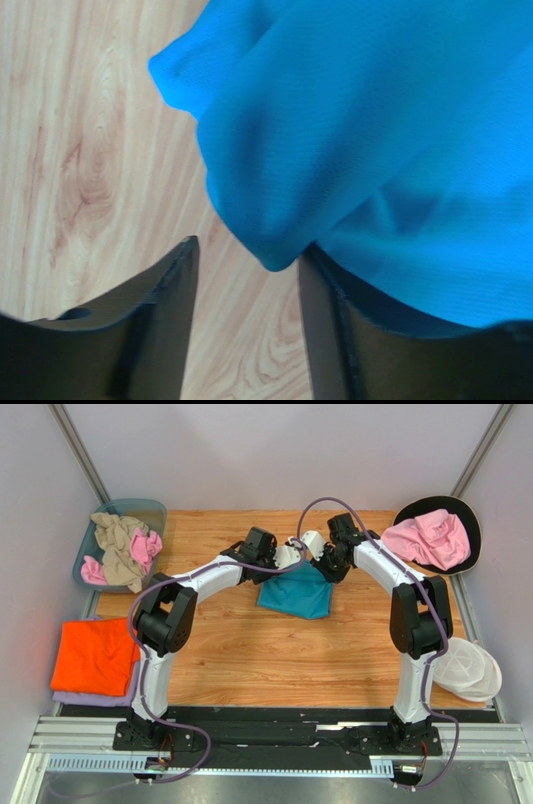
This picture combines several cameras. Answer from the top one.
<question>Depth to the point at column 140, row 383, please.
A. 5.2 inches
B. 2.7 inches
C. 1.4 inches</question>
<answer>B.</answer>
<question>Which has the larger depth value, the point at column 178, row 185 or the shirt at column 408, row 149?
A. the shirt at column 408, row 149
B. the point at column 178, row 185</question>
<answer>B.</answer>
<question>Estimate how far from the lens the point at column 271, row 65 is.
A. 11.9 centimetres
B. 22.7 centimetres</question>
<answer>A.</answer>
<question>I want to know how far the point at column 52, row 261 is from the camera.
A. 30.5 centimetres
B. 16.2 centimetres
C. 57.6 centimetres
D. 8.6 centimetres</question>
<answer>A.</answer>
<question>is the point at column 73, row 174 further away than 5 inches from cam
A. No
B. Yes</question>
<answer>B.</answer>
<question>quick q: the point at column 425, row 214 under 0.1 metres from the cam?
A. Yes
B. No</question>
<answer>B.</answer>
